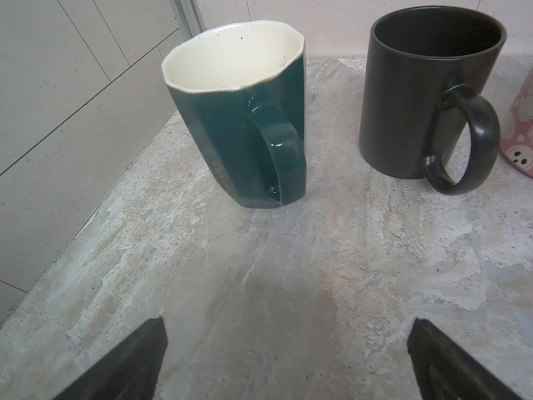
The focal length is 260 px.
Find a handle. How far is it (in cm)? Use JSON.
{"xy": [459, 96], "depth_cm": 15.2}
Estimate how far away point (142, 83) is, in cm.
35.8
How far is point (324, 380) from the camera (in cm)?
14.2
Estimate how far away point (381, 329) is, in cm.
15.3
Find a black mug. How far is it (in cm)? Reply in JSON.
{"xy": [434, 46], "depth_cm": 20.5}
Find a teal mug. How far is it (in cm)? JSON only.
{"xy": [233, 74], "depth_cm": 19.0}
